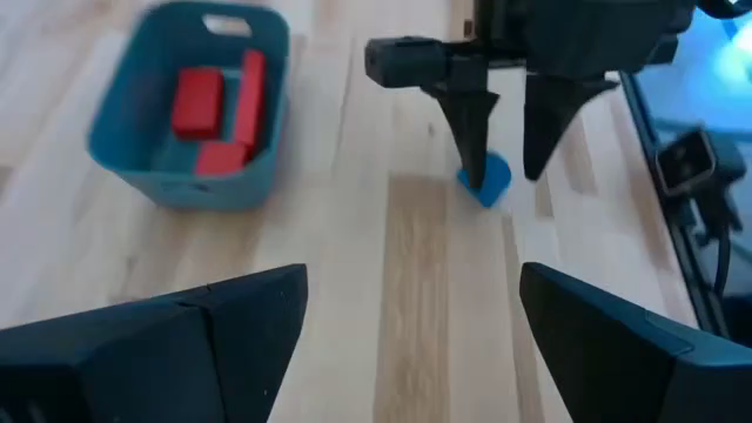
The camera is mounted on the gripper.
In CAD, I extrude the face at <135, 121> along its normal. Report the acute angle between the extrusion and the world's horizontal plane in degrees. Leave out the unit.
7
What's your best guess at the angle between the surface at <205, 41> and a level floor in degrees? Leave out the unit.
71
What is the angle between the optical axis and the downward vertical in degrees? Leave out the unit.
28
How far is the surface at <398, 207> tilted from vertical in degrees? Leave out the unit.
90
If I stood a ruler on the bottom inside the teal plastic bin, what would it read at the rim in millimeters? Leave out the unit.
53
